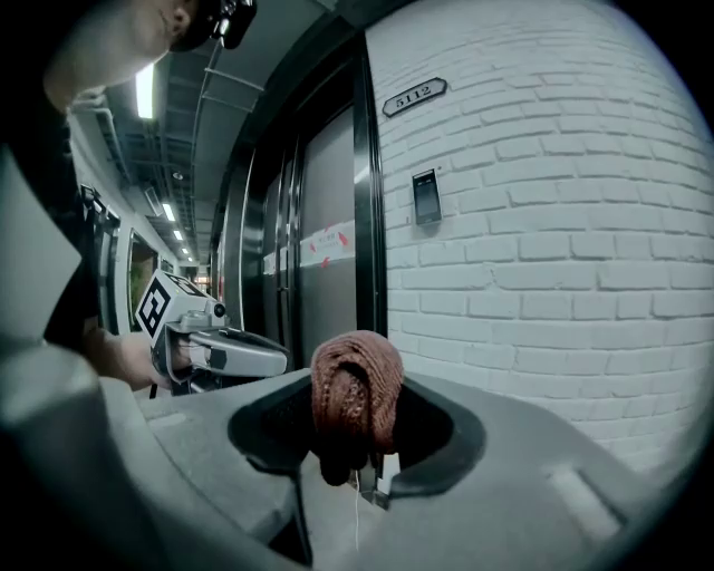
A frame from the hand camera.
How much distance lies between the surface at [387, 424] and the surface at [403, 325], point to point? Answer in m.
Roughly 0.444 meters.

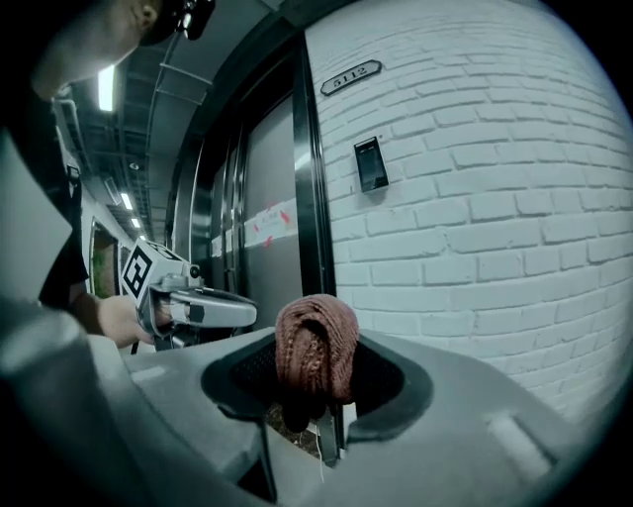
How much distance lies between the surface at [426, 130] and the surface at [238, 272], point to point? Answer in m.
Roughly 1.289 meters.

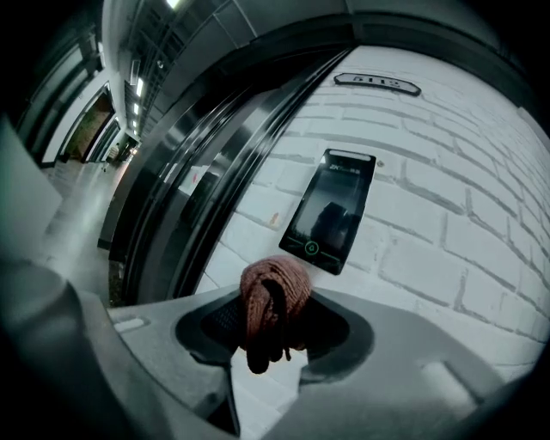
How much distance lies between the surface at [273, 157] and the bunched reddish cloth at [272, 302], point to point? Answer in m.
Roughly 0.236 meters.

